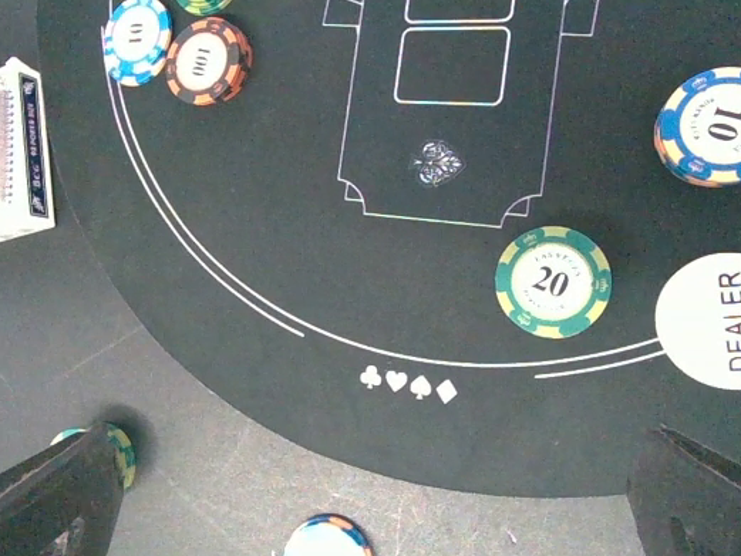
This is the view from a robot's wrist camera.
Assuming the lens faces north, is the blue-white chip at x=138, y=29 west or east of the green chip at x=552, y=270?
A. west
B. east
A
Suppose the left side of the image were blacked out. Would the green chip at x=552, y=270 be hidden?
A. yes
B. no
B
